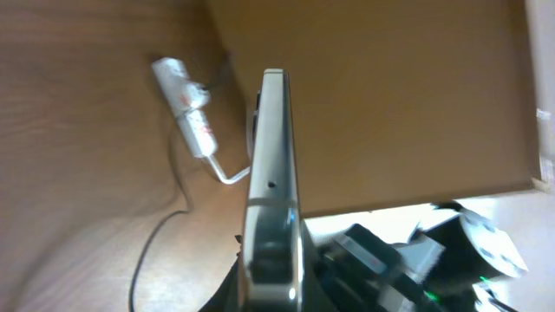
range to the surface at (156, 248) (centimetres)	43.8
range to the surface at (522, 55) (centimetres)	73.8
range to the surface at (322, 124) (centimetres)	92.8
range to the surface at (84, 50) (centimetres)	40.9
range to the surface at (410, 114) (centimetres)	85.1
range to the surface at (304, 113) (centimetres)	93.1
